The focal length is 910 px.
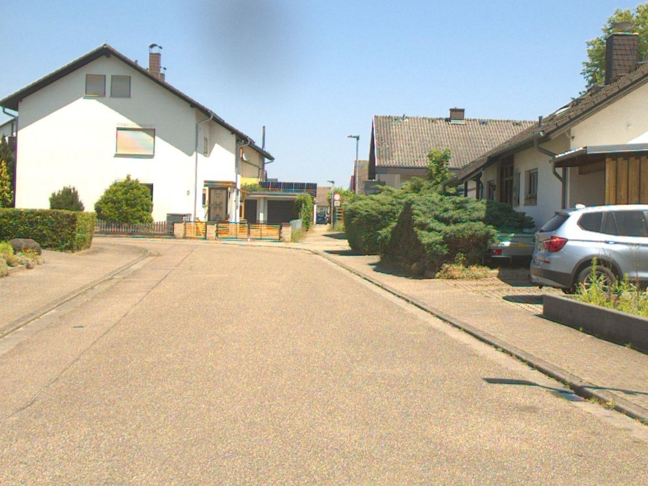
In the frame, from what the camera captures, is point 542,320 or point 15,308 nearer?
point 542,320

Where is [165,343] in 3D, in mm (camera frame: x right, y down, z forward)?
(-1845, 1114, 10918)

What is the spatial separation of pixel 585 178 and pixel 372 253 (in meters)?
12.6

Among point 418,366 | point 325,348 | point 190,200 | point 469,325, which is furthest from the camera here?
point 190,200

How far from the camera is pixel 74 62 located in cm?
4826

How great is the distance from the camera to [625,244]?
604 inches

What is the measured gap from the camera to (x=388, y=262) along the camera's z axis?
27.5 meters

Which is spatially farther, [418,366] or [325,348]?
[325,348]

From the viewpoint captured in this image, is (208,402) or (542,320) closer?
(208,402)

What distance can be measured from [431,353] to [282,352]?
5.56 ft

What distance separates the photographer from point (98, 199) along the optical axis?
162ft

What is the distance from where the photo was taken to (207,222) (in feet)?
151

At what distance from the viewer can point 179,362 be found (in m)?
9.43

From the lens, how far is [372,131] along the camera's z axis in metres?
57.1

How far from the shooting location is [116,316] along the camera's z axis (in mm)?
13773

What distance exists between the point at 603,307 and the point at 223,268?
47.8 feet

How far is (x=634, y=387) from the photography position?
8201mm

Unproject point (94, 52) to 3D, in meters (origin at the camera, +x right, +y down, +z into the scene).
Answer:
(-11.87, -9.44, 48.20)

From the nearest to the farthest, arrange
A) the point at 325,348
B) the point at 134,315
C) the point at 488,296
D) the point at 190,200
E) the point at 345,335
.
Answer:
the point at 325,348 → the point at 345,335 → the point at 134,315 → the point at 488,296 → the point at 190,200

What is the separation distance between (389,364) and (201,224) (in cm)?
3728

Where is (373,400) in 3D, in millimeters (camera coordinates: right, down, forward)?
(408, 1228, 7488)

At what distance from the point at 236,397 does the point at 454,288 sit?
12187 millimetres

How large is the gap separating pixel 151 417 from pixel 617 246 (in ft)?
34.4
